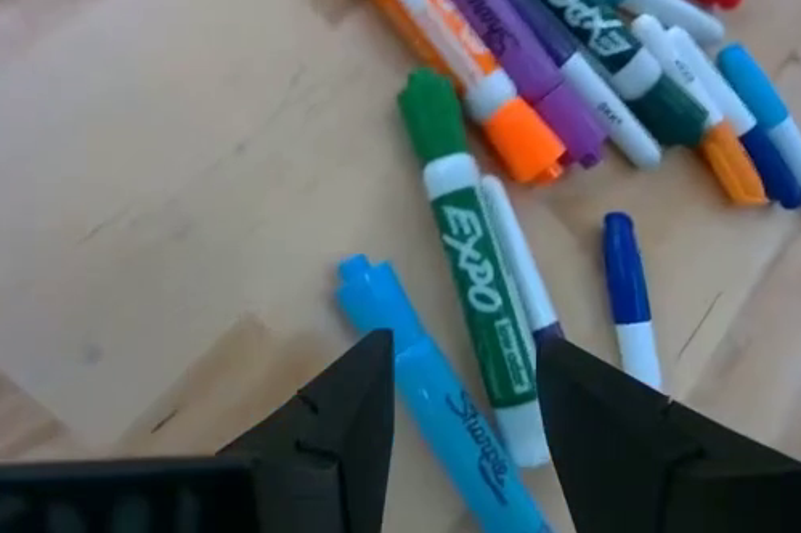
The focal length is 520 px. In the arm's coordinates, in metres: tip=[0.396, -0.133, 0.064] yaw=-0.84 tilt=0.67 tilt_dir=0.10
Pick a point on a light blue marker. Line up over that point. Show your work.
Light blue marker: at (429, 389)
Going straight down, the gripper lands at: (413, 355)
Error right in the picture ~ 0.004 m
Error up in the picture ~ -0.009 m
Picture right, in the arm's axes = (cos(yaw), sin(yaw)) = (cos(-0.84), sin(-0.84)) = (0.667, -0.745)
Picture up, in the arm's axes = (-sin(yaw), cos(yaw)) = (0.745, 0.667)
Move = error right * picture right + error up * picture up = 0.004 * (0.667, -0.745) + (-0.009) * (0.745, 0.667) = (-0.004, -0.009) m
New position = tip + move = (0.396, -0.133) + (-0.004, -0.009) = (0.392, -0.142) m
Distance to move = sqrt((-0.004)**2 + (-0.009)**2) = 0.010 m
Lined up already (within 0.02 m)? 0.010 < 0.02, so yes
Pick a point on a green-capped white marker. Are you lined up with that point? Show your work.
Green-capped white marker: at (472, 284)
Going straight down, the gripper lands at: (413, 355)
Error right in the picture ~ 0.018 m
Error up in the picture ~ 0.020 m
Picture right, in the arm's axes = (cos(yaw), sin(yaw)) = (cos(-0.84), sin(-0.84)) = (0.667, -0.745)
Picture up, in the arm's axes = (-sin(yaw), cos(yaw)) = (0.745, 0.667)
Move = error right * picture right + error up * picture up = 0.018 * (0.667, -0.745) + 0.020 * (0.745, 0.667) = (0.027, 0.000) m
New position = tip + move = (0.396, -0.133) + (0.027, 0.000) = (0.423, -0.133) m
Distance to move = sqrt(0.027**2 + 0.000**2) = 0.027 m
Lined up (within 0.02 m)? 0.027 >= 0.02, so no
